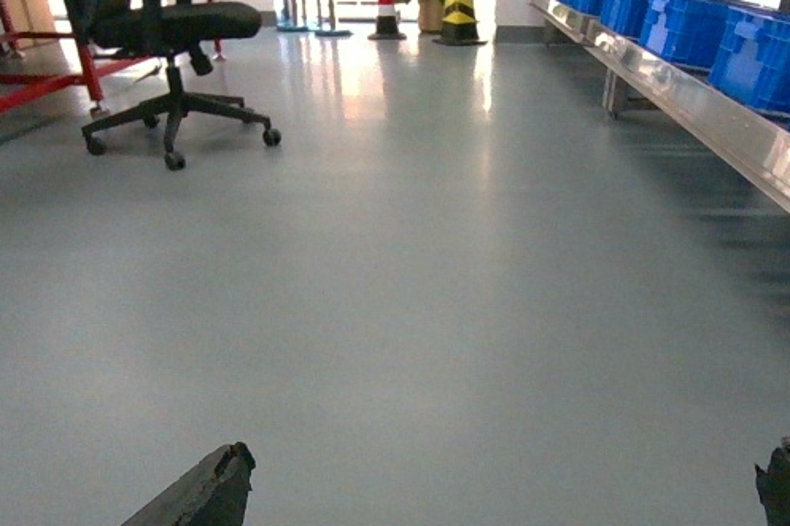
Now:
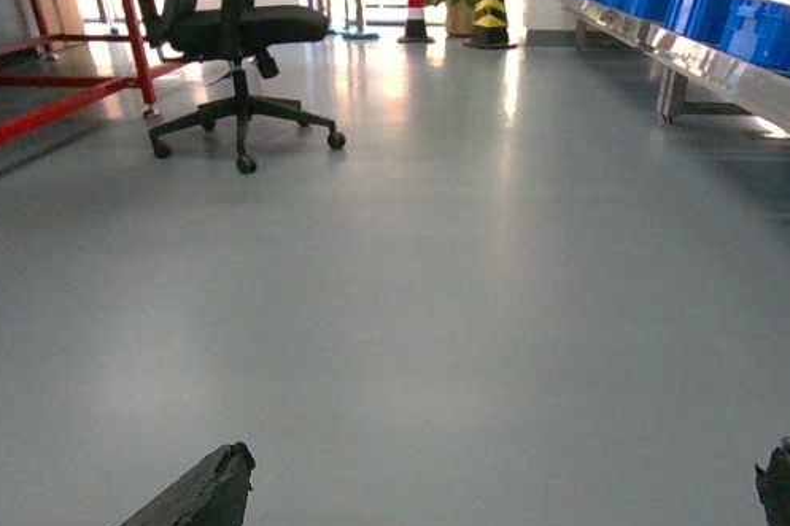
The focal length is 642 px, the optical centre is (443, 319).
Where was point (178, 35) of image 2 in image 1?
[101, 32]
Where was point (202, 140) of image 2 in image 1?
[145, 137]
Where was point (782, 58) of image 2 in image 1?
[689, 52]
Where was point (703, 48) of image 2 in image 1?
[625, 43]
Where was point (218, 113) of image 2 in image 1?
[156, 110]
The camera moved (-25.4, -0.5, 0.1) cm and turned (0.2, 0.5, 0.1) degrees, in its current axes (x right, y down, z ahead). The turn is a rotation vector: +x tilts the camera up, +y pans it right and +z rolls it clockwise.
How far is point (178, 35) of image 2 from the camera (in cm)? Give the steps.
In image 1: (101, 32)
Lens distortion: small
Without the rotation = (101, 32) rotated by (-0.2, -0.5, -0.1) degrees = (94, 34)
Shift in x = 94 - 178 = -84 px
Pixels from centre = 94 - 443 = -349 px
Depth = (focal length * move right - pixels from centre * move ahead) / shift = (642 * (-25.4) - (-349) * 0.1) / (-84) = (-16306.8 - (-34.9)) / (-84) = -16271.9 / (-84) = 193.7 cm
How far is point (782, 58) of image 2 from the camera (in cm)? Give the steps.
In image 1: (689, 52)
Lens distortion: small
Without the rotation = (689, 52) rotated by (-0.2, -0.5, -0.1) degrees = (682, 55)
Shift in x = 682 - 782 = -100 px
Pixels from centre = 682 - 443 = 239 px
Depth = (focal length * move right - pixels from centre * move ahead) / shift = (642 * (-25.4) - 239 * 0.1) / (-100) = (-16306.8 - 23.9) / (-100) = -16330.7 / (-100) = 163.3 cm
